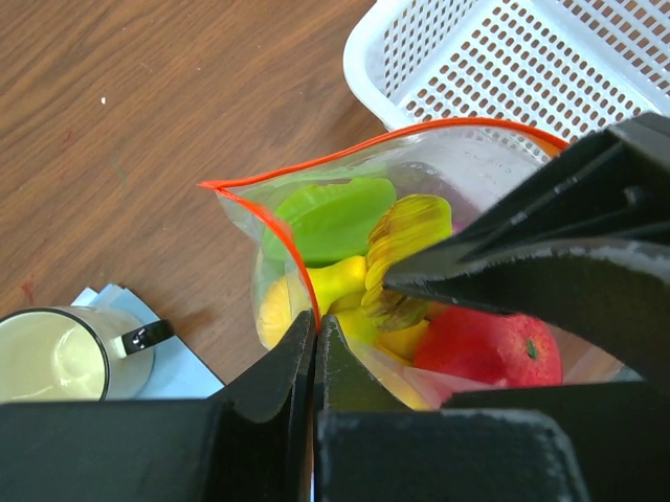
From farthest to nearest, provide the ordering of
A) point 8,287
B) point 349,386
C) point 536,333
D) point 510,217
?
point 8,287 > point 536,333 > point 510,217 > point 349,386

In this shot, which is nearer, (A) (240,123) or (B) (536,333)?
(B) (536,333)

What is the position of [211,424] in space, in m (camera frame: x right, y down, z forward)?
(-0.011, 0.014, 0.035)

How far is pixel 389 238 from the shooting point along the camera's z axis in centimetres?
17.0

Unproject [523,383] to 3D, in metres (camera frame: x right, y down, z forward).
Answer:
(0.090, 0.064, 0.201)

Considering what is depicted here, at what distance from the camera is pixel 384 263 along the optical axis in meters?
0.166

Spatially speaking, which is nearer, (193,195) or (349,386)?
(349,386)

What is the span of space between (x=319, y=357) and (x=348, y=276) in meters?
0.074

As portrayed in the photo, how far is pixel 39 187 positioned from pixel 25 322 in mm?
141

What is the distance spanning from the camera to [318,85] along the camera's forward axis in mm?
371

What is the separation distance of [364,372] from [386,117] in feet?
0.679

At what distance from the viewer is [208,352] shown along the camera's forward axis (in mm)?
346

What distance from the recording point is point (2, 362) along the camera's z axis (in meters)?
0.272

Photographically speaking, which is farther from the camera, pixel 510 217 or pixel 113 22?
pixel 113 22

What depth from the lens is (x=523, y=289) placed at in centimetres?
8.3

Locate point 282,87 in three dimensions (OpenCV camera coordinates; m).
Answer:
(-0.054, -0.152, 0.369)

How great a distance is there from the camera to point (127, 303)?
34.1 centimetres

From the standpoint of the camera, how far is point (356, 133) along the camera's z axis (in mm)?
369

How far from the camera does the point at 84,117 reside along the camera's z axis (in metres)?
0.356

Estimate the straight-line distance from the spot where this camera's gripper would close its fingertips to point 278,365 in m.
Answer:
0.051

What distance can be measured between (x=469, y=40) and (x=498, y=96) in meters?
0.060

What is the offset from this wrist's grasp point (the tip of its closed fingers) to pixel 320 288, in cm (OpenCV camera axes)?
(-0.1, -1.0, 3.0)

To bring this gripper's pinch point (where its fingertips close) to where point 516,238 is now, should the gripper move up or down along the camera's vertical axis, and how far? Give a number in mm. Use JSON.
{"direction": "up", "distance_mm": 29}

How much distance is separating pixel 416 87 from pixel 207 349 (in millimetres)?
297

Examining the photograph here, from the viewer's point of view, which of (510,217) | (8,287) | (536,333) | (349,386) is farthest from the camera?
(8,287)

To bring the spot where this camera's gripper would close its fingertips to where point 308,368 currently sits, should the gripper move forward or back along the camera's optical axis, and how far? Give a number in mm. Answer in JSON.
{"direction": "back", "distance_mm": 50}

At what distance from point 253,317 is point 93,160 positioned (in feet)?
0.645
